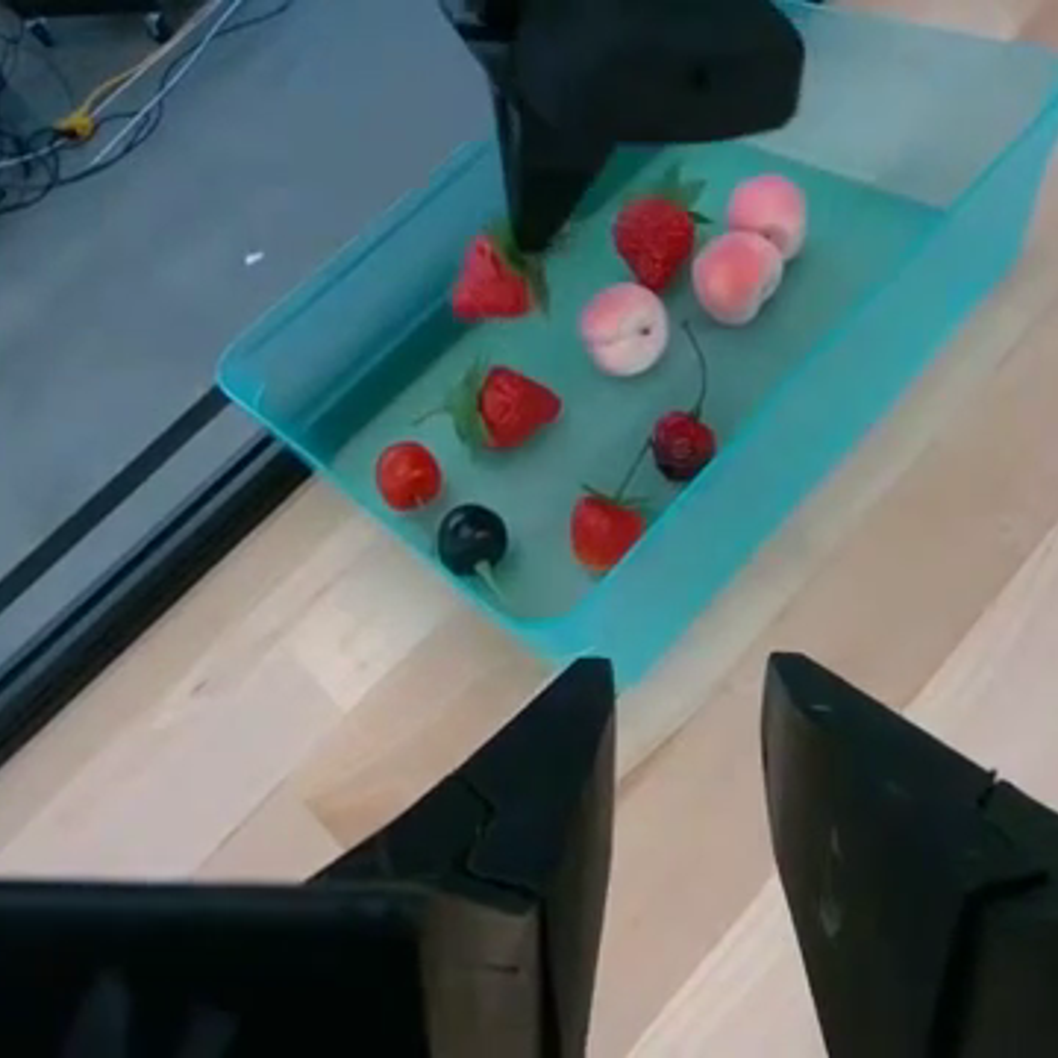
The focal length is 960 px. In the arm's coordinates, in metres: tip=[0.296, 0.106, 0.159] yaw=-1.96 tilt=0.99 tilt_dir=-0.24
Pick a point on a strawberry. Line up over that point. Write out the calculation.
Strawberry: at (650, 233)
Spot straight below the gripper: (771, 993)
Gap right in the picture: about -0.011 m
Gap up in the picture: about 0.269 m
Picture right, in the arm's axes = (cos(yaw), sin(yaw)) = (cos(-1.96), sin(-1.96)) = (-0.379, -0.925)
Picture up, in the arm's axes = (-sin(yaw), cos(yaw)) = (0.925, -0.379)
Move = gap right * picture right + gap up * picture up = -0.011 * (-0.379, -0.925) + 0.269 * (0.925, -0.379) = (0.253, -0.092) m
Target = tip + move = (0.296, 0.106) + (0.253, -0.092) = (0.549, 0.014) m
Length of the move = sqrt(0.253^2 + (-0.092)^2) = 0.269 m
Already lined up (within 0.02 m)? 0.269 >= 0.02, so no
